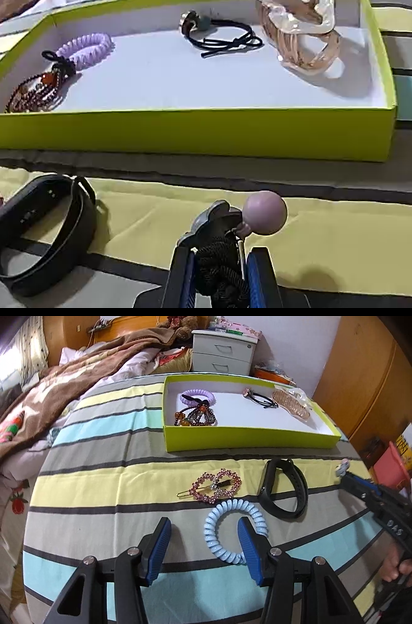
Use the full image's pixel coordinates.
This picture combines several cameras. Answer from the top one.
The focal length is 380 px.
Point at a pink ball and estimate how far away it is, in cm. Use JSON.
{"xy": [264, 215], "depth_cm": 12.0}
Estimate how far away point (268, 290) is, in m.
0.090
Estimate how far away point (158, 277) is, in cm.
15.2
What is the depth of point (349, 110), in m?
0.152
